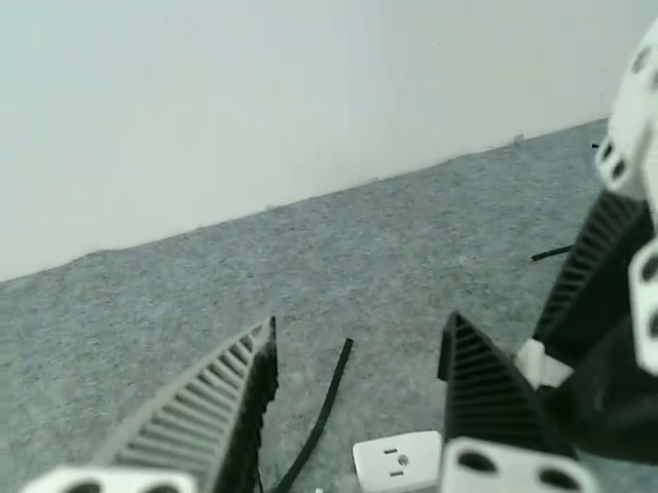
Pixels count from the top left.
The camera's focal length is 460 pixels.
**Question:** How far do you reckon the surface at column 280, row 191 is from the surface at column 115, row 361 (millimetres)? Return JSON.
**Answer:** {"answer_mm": 234}

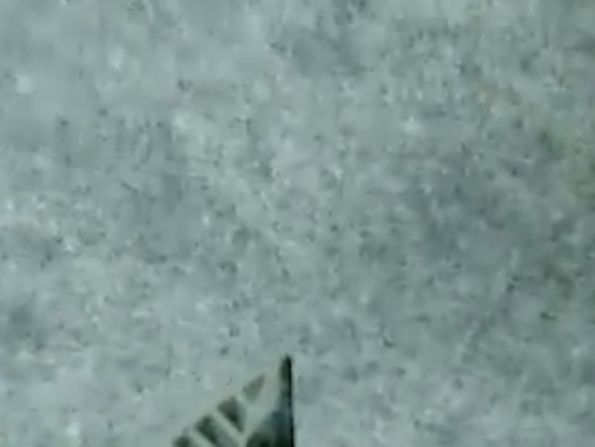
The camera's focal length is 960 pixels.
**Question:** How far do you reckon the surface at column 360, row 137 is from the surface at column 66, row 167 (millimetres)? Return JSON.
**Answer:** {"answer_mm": 49}

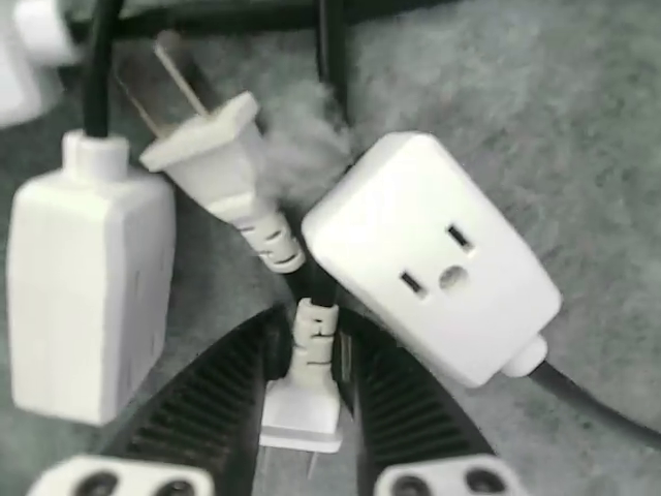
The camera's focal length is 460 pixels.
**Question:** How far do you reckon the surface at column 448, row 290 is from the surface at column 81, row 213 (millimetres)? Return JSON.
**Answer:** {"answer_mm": 68}

